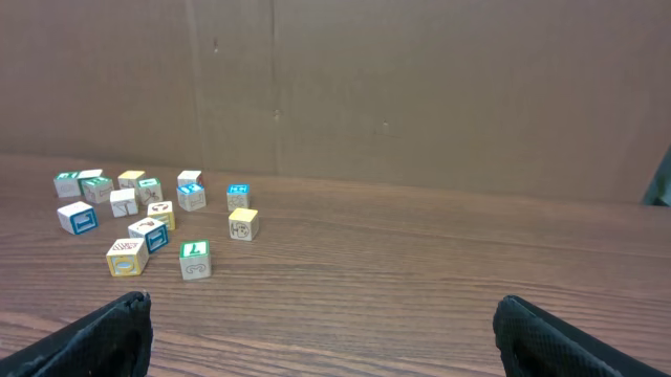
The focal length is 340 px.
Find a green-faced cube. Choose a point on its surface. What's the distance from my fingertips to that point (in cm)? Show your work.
Where the fingertips would meet: pixel (331, 312), depth ~ 9.5 cm
Green-faced cube: pixel (194, 252), depth ~ 36.9 cm
Forward = object depth - fingertip depth = 36.9 - 9.5 = 27.4 cm
Right of the fingertips ~ -15.0 cm
Down from the fingertips ~ 3.7 cm
Distance = sqrt(forward**2 + right**2 + down**2) = sqrt(27.4**2 + (-15.0)**2 + 3.7**2) = 31.5 cm
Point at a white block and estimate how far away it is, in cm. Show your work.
Pixel: (190, 192)
Opposite edges: (178, 199), (205, 195)
Size in pixels = sqrt((205 - 178)**2 + (199 - 195)**2) = 27 px
Real size ~ 4.0 cm
Distance = focal length * real size / size in pixels = 340 * 4.0 / 27 = 50.4 cm
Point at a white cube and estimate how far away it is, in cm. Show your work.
Pixel: (122, 197)
Opposite edges: (121, 190), (125, 215)
Size in pixels = sqrt((125 - 121)**2 + (215 - 190)**2) = 25 px
Real size ~ 3.6 cm
Distance = focal length * real size / size in pixels = 340 * 3.6 / 25 = 49.0 cm
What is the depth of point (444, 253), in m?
0.441
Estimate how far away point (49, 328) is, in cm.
31.0
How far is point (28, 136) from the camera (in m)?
0.684
